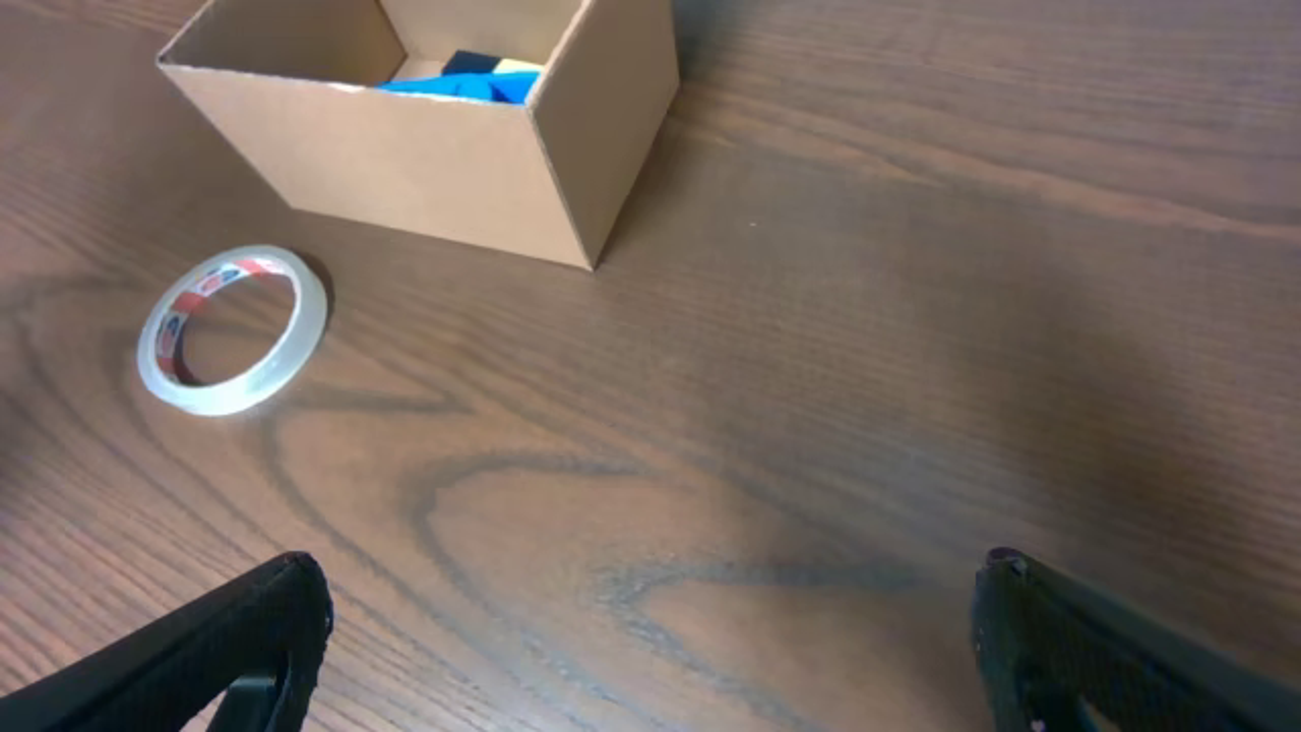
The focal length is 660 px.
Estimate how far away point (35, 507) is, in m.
0.308
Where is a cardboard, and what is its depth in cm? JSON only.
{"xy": [503, 175], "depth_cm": 27.5}
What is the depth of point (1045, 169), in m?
0.306
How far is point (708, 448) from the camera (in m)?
0.269
